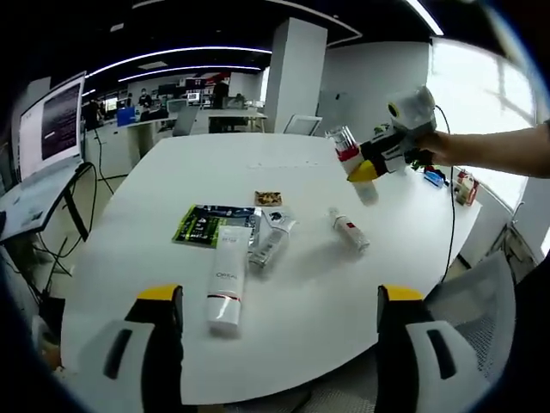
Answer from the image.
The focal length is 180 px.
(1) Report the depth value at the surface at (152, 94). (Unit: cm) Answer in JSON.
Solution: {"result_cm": 383.3}
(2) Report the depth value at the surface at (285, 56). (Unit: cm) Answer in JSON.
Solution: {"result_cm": 210.2}
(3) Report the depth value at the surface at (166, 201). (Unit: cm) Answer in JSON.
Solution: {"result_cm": 37.7}
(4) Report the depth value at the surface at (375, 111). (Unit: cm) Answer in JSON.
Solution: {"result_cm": 237.0}
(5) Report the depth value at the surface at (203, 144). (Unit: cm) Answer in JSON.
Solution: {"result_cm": 79.9}
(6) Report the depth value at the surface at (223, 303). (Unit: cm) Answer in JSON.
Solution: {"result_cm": 18.1}
